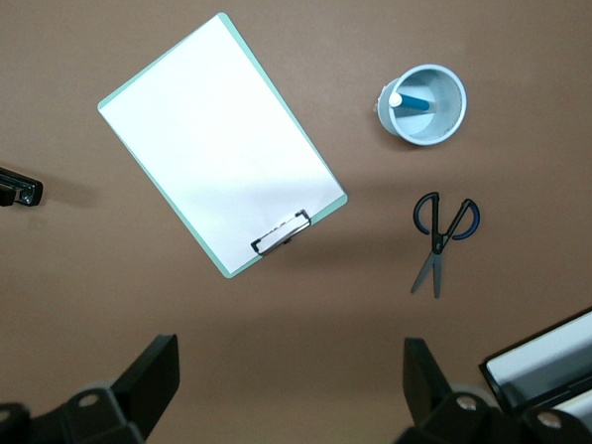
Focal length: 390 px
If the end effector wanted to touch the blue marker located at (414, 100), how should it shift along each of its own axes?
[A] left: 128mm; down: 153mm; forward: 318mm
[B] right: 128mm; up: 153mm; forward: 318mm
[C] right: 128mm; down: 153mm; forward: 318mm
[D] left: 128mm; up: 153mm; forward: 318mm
B
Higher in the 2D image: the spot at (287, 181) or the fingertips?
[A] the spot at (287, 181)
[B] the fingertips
A
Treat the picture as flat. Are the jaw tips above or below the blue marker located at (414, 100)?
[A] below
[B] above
A
